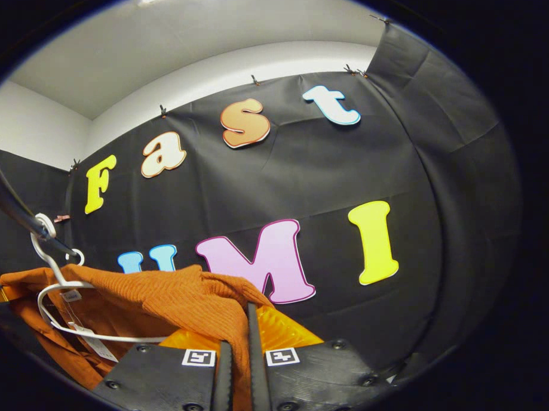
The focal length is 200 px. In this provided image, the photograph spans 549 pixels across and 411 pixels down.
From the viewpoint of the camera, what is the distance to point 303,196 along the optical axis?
1.960 feet

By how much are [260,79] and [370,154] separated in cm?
72.0

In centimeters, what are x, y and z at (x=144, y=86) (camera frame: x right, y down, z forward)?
(-133.9, -156.8, 133.7)

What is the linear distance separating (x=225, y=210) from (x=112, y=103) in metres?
2.257

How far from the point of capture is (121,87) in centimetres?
115.8

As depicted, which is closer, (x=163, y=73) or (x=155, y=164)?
(x=155, y=164)

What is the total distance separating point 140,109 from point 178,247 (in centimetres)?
157.0

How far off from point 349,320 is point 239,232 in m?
0.492

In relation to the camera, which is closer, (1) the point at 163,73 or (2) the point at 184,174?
(2) the point at 184,174

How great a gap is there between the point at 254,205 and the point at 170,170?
38.5 cm

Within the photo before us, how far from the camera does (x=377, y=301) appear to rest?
475 mm

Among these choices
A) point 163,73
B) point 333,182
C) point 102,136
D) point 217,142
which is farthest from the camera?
point 163,73

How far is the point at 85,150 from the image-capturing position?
1.128 meters

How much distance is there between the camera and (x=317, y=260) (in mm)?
532

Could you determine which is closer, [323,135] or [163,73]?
[323,135]

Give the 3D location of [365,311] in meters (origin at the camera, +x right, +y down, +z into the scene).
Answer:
(0.315, 0.369, 0.470)

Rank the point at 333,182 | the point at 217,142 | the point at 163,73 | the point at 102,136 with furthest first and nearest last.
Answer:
the point at 163,73, the point at 102,136, the point at 217,142, the point at 333,182

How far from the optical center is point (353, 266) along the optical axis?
20.34 inches

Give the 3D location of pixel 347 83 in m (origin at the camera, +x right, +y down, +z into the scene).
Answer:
(0.422, -0.701, 0.736)

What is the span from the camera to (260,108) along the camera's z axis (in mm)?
708

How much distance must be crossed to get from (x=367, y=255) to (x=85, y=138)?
254.9 cm

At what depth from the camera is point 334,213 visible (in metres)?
0.569

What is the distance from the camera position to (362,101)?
2.267 feet
